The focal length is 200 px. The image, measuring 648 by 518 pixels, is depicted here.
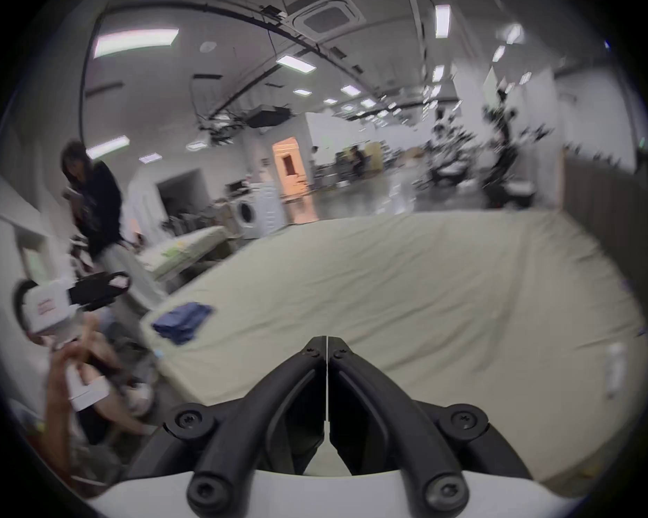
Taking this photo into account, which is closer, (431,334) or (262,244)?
(431,334)

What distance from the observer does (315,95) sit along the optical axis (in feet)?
19.98

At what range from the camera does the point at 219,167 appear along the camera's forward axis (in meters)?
6.43

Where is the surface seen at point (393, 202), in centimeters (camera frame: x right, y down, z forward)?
(118.8, -97.2, 317.5)

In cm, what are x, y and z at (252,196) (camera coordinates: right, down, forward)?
(-106.2, -93.1, 272.5)

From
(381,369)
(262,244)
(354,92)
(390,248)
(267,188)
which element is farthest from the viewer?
(354,92)

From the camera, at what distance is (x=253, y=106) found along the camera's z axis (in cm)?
592.6

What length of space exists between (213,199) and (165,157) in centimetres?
247.6

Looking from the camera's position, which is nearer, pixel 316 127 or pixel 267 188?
pixel 267 188

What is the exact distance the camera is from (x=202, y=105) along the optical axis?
15.401 ft

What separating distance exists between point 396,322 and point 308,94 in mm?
8776

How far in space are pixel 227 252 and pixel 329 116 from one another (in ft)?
23.33

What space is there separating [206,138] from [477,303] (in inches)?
336.45

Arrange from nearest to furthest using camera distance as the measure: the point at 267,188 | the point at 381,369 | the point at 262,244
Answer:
the point at 381,369
the point at 262,244
the point at 267,188

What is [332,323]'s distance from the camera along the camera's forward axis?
0.46 metres

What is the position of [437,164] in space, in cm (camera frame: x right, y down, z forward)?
(226.0, -190.1, 325.0)

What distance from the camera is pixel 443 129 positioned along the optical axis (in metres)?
2.91

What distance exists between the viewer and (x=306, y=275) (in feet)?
2.33

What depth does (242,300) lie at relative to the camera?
2.145 feet

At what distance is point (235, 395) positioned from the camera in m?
0.32

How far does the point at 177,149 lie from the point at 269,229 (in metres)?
5.73

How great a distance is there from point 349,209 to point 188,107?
7.42 metres
